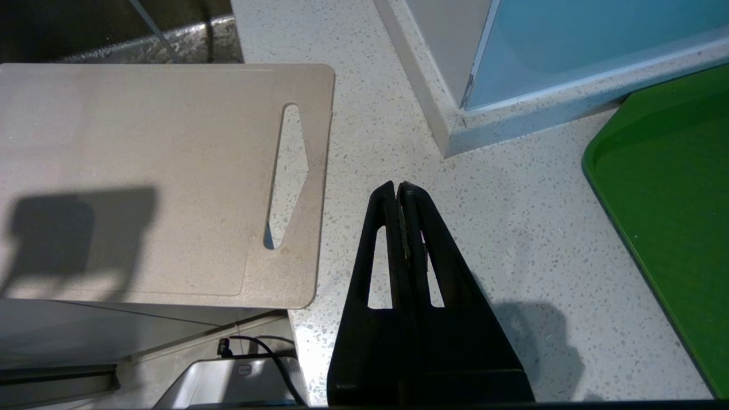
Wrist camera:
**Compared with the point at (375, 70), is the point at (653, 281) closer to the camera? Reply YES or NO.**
YES

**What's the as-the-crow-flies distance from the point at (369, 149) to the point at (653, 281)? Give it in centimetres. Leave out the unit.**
28.2

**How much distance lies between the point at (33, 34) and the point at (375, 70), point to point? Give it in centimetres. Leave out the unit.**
67.0

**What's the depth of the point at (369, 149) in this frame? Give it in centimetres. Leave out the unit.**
38.1

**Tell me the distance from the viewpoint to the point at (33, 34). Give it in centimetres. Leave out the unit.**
66.1

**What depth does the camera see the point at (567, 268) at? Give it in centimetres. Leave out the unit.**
33.0

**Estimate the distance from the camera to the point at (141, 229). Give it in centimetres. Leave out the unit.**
35.9

